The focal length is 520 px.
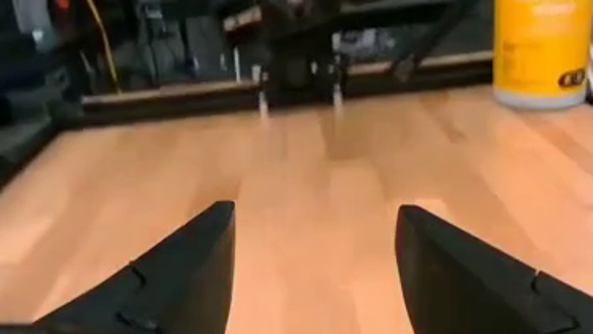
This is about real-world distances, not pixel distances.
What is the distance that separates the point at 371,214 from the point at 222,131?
0.971 ft

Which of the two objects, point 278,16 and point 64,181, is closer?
point 278,16

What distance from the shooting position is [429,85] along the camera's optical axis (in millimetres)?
756

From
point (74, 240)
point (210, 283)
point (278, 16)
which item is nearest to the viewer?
point (210, 283)

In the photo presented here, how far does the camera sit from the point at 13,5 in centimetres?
308.6

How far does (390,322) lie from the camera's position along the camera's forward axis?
0.342 metres

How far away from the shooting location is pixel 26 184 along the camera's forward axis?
1.960ft

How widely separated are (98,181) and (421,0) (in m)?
0.814

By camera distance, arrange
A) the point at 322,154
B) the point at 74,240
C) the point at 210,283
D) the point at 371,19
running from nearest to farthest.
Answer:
the point at 210,283, the point at 74,240, the point at 322,154, the point at 371,19

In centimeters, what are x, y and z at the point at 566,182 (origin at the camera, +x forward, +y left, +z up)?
(47.8, -24.1, -1.4)

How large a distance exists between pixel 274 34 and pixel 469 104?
28.7 centimetres

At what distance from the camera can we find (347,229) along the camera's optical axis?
0.447m

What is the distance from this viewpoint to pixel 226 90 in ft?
2.683

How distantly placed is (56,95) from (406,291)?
11.483 feet

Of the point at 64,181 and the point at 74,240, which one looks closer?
the point at 74,240

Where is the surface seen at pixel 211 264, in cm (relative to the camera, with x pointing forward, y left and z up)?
(8.0, 1.3, -1.5)

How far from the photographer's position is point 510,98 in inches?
25.96

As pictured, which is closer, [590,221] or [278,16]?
[590,221]

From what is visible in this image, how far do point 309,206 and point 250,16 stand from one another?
225 millimetres

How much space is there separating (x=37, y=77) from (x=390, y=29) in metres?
2.234

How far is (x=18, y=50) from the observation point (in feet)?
6.578

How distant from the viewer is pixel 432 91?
0.751 metres

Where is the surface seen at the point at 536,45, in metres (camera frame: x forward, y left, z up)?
(0.611, -0.279, 0.143)
